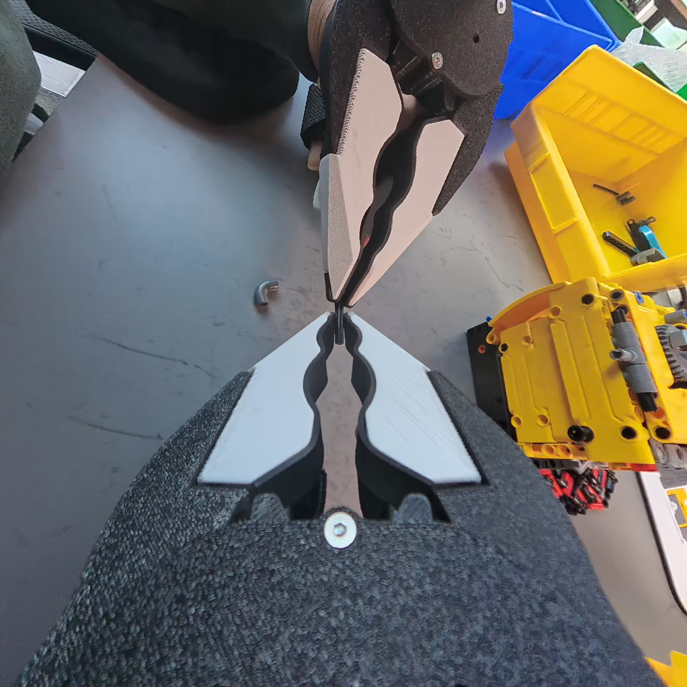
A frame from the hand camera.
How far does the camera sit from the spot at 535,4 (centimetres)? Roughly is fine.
38 cm.

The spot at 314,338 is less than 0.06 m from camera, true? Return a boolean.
False

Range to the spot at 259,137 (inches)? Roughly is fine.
9 in.

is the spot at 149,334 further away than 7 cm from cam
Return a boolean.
True

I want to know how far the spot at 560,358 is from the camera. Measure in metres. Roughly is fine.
0.15 m.

